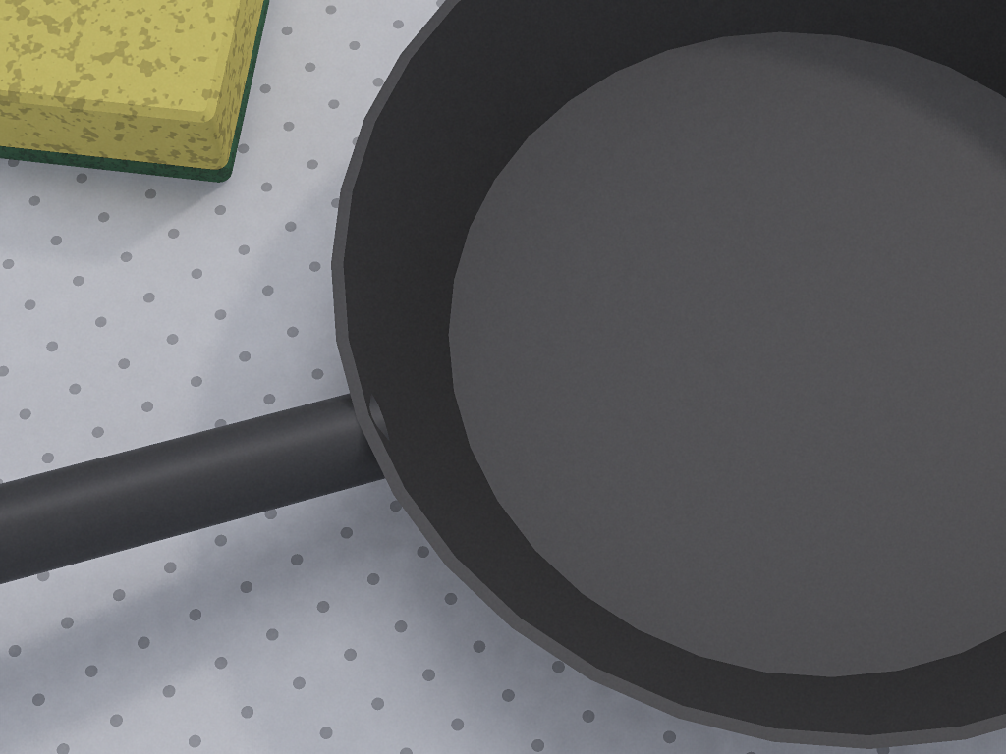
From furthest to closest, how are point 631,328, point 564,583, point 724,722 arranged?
point 631,328 > point 564,583 > point 724,722

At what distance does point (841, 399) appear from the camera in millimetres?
490

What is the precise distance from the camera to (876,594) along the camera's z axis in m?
0.469

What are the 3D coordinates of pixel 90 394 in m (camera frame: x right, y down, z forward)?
(-0.108, 0.004, 0.497)

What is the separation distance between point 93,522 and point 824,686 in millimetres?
174

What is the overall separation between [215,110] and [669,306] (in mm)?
129

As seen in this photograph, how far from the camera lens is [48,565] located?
0.427 metres

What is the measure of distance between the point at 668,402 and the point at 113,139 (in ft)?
0.536

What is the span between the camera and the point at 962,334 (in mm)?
497

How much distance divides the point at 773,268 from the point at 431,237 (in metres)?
0.091

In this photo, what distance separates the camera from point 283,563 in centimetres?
47.8

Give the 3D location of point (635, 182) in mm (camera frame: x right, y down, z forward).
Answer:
(36, -53, 517)

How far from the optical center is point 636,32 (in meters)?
0.527

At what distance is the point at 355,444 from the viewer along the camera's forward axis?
443 mm

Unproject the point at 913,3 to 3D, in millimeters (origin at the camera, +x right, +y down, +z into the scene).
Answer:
(113, -103, 525)

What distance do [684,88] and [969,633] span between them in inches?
6.65

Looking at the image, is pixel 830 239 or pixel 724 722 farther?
pixel 830 239

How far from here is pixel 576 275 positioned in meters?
0.505

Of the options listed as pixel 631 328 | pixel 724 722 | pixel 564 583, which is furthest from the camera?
pixel 631 328

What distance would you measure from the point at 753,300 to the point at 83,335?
0.582 feet

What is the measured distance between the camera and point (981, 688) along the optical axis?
1.423ft
